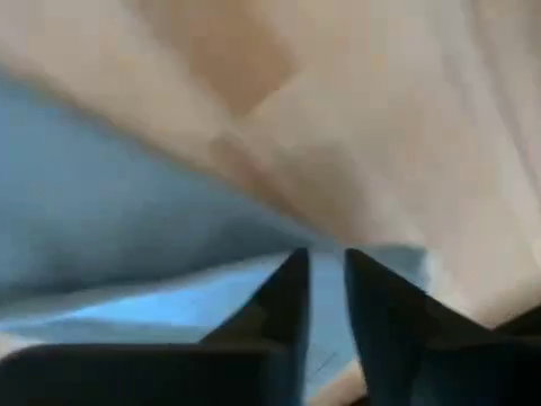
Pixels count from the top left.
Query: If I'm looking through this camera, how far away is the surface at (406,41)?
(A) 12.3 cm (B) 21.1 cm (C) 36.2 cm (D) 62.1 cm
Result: A
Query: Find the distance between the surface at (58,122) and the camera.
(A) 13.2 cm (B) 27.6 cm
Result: A
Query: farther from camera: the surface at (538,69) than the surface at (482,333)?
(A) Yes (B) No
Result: A
